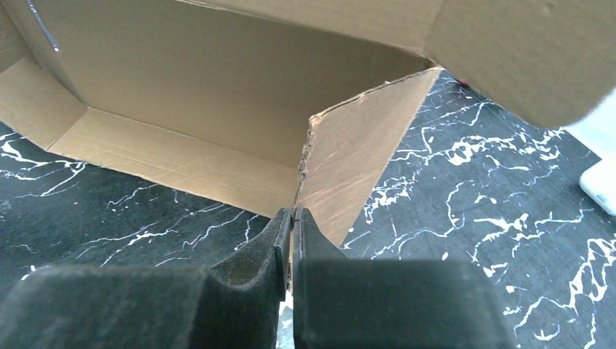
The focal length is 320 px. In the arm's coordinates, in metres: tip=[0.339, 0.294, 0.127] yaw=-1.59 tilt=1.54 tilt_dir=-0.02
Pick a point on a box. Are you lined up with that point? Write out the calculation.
Box: pixel (245, 101)
Going straight down, the gripper lands at: (292, 215)
Error right in the picture ≈ -0.034 m
Error up in the picture ≈ 0.111 m
Picture right, in the arm's axes = (cos(yaw), sin(yaw)) = (cos(-1.59), sin(-1.59)) = (-0.019, -1.000)
Picture up, in the arm's axes = (-sin(yaw), cos(yaw)) = (1.000, -0.019)
Move = error right * picture right + error up * picture up = -0.034 * (-0.019, -1.000) + 0.111 * (1.000, -0.019) = (0.112, 0.032) m
Goal = tip + move = (0.339, 0.294) + (0.112, 0.032) = (0.451, 0.326) m
Length of the move = sqrt(0.112^2 + 0.032^2) = 0.116 m
Lined up (within 0.02 m)? 0.116 >= 0.02, so no
